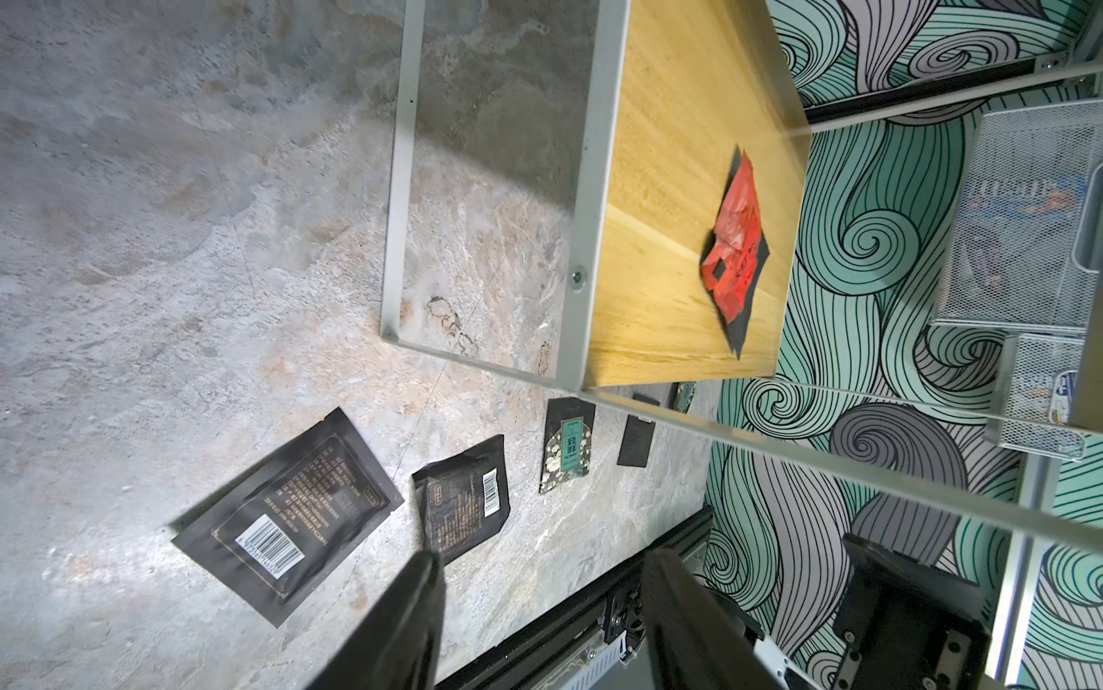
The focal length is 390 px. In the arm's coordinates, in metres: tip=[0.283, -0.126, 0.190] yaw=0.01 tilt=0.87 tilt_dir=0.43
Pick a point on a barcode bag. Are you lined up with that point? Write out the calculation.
Barcode bag: pixel (300, 513)
Spot straight below the gripper: (306, 412)
Offset right in the picture ≈ -0.009 m
Offset up in the picture ≈ -0.053 m
Picture right, in the arm's axes = (cos(yaw), sin(yaw)) = (cos(0.01), sin(0.01)) = (1.000, 0.010)
Picture up, in the arm's axes = (-sin(yaw), cos(yaw)) = (-0.010, 1.000)
Move = offset right × picture right + offset up × picture up = -0.009 × (1.000, 0.010) + (-0.053) × (-0.010, 1.000) = (-0.008, -0.053) m
Goal = tip + move = (0.283, -0.126) + (-0.008, -0.053) = (0.275, -0.179) m
Distance to move = √((-0.008)² + (-0.053)²) = 0.054 m
Lined up (within 0.02 m)? 0.054 ≥ 0.02, so no
